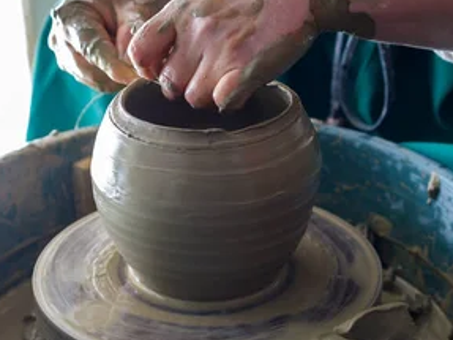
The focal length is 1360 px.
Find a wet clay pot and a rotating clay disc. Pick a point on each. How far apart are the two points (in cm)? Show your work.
Wet clay pot: at (205, 190), depth ≈ 103.0 cm
Rotating clay disc: at (201, 329), depth ≈ 108.9 cm
Difference in the image plane ≈ 11.1 cm
Depth difference = 108.9 − 103.0 = 5.9 cm
Total distance = √(difference in the image plane² + depth difference²) = √(11.1² + 5.9²) = 12.6 cm
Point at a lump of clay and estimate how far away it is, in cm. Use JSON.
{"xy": [396, 332], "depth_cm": 110.7}
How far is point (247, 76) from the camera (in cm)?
100.3
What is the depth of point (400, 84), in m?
1.296
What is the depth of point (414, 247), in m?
1.298
